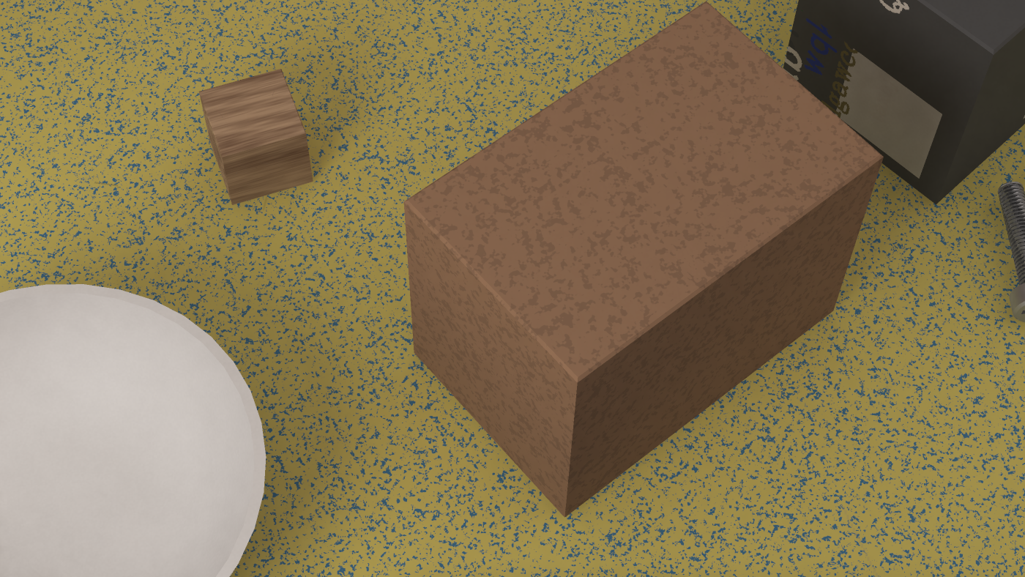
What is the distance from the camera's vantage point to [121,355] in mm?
510

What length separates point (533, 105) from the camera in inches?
22.81

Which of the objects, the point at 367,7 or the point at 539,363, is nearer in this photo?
the point at 539,363

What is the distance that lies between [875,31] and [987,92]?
3.8cm

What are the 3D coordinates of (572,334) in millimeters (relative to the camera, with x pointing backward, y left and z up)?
(-442, -15, -11)

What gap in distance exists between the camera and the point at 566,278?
45.0cm

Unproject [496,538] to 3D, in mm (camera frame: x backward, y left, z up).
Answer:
(-501, 4, -70)

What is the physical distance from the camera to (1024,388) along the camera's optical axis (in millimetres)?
528

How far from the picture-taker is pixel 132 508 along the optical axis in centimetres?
50.0

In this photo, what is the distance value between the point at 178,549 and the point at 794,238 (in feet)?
0.613

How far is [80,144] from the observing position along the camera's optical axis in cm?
56.9

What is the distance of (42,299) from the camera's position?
1.647 ft

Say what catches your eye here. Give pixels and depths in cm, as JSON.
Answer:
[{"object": "block", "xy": [257, 136], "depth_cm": 53.9}]

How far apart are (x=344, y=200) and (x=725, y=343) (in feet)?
0.448

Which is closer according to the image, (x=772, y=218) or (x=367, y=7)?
(x=772, y=218)

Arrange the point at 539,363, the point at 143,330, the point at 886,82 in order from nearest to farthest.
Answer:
the point at 539,363 < the point at 143,330 < the point at 886,82

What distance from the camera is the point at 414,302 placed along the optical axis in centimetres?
50.3
